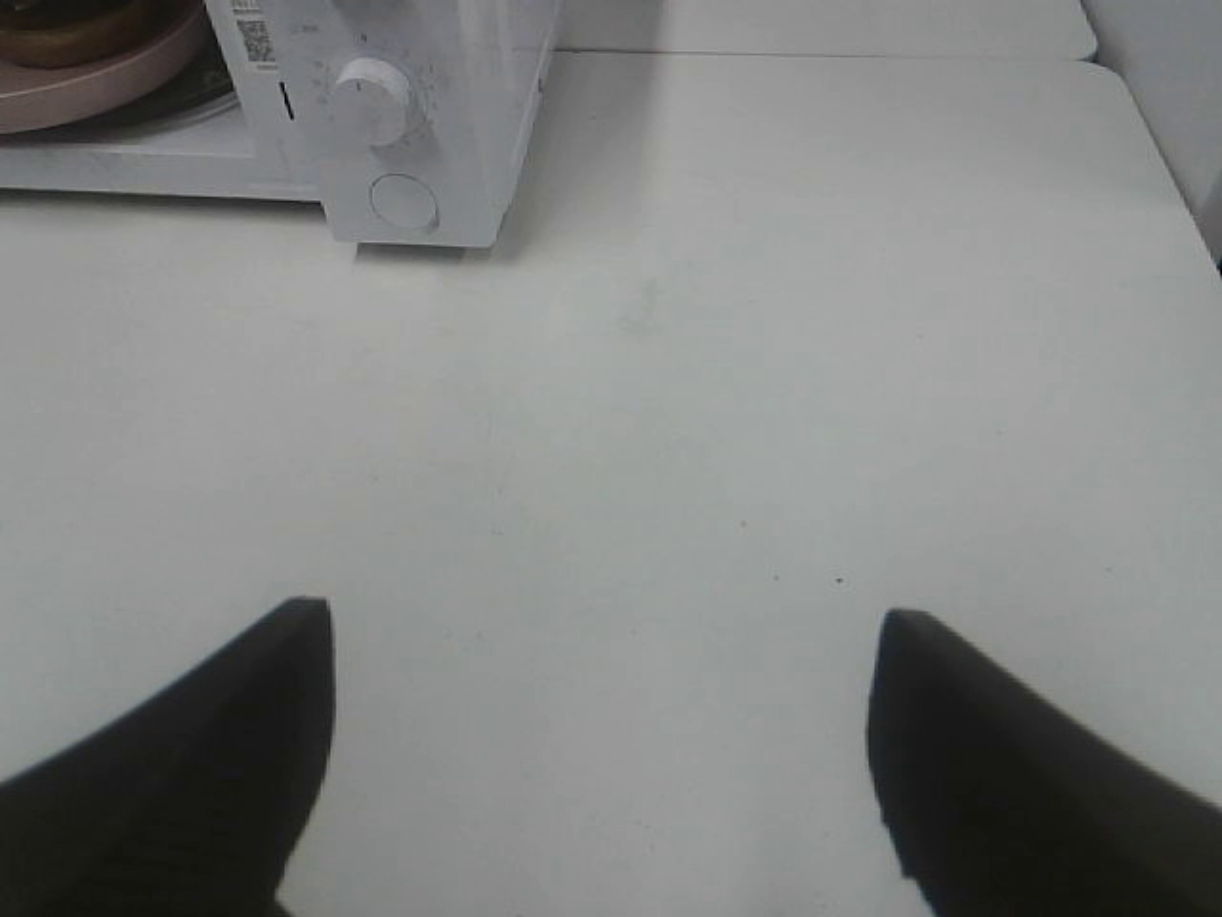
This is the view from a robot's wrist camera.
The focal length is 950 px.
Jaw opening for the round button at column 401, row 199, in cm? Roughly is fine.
Just about 4 cm.

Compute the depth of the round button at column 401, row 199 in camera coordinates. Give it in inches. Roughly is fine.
Estimated at 20 in.

